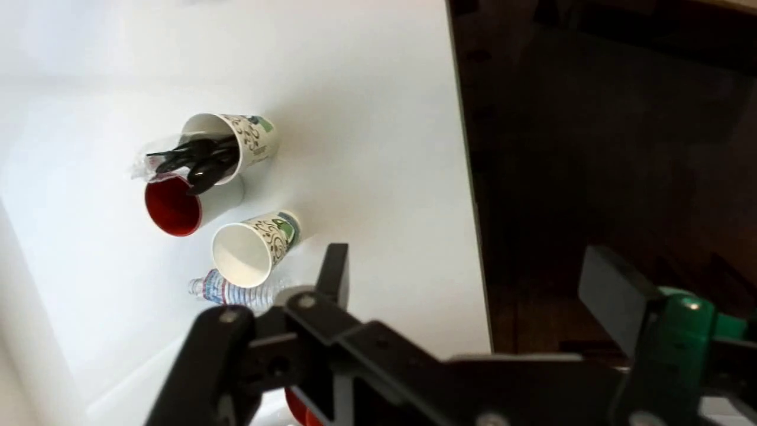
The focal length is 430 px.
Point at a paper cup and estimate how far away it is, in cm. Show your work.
Position in the image: (253, 241)
Endpoints: (214, 262), (297, 240)
Size in the image = √((297 - 214)² + (262 - 240)²) = 86 px
Real size ≈ 11.2 cm
Distance = focal length · real size / size in the image = 430 · 11.2 / 86 = 56.0 cm
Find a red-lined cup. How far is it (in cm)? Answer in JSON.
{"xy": [182, 212], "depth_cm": 59.7}
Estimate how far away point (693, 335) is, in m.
0.097
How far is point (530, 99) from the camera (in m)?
1.294
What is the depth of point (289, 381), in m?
0.116
